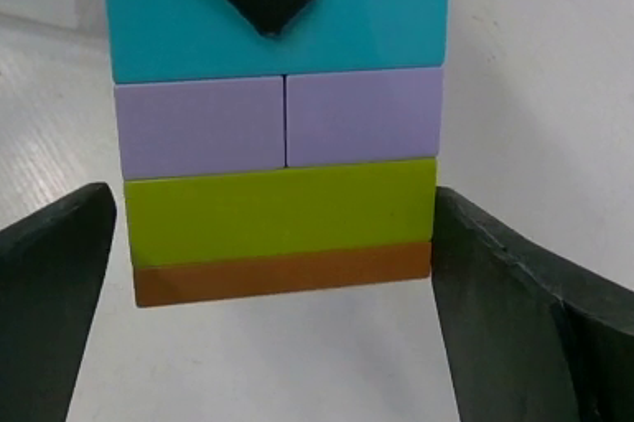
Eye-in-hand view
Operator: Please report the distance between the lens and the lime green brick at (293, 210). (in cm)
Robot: 12.9 centimeters
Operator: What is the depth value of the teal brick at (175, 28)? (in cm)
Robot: 11.4 centimeters
